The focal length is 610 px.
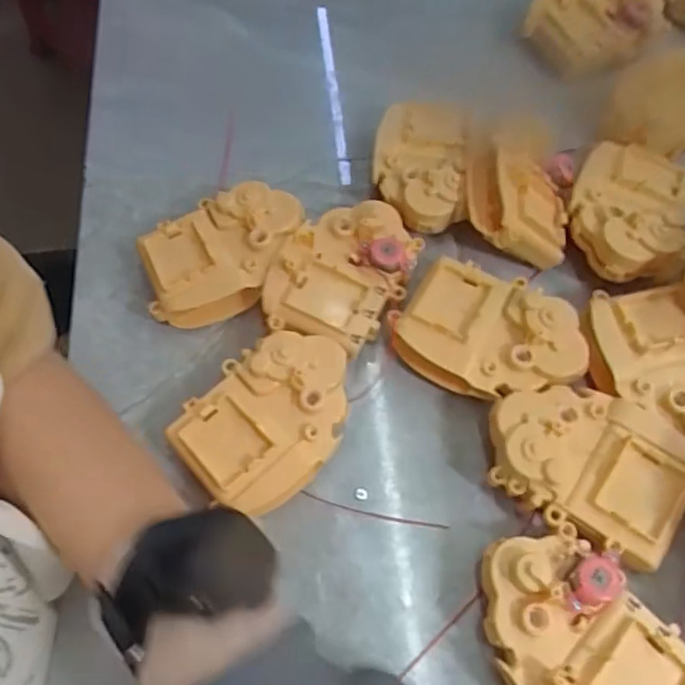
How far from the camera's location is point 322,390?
31.8cm

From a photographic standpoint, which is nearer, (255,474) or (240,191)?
(255,474)

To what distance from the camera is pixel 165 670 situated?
20.0cm

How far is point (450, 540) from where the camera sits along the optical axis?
31.5cm

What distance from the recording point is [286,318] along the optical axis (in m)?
0.342

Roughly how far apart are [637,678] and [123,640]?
0.211m

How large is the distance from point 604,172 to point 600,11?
0.168 m

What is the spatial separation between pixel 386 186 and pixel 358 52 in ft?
0.650

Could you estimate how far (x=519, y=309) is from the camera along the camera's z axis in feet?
1.110

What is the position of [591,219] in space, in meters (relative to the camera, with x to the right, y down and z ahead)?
(0.152, -0.075, 0.370)

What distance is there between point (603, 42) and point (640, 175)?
0.537 feet

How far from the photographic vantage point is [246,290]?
0.352m

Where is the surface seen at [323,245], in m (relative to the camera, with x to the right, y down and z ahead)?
(-0.011, -0.058, 0.362)

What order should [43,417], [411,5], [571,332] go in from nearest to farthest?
[43,417]
[571,332]
[411,5]

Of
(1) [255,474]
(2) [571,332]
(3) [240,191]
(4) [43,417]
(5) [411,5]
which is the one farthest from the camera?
(5) [411,5]

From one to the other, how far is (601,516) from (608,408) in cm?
5.8

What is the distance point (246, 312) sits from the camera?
364 mm

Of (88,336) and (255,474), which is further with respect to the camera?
(88,336)

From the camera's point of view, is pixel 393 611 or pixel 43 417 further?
pixel 393 611

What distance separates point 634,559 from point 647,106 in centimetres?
29.0

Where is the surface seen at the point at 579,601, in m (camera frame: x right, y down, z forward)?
(0.106, 0.115, 0.270)

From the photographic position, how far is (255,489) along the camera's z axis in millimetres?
295

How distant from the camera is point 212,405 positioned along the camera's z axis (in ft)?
1.026
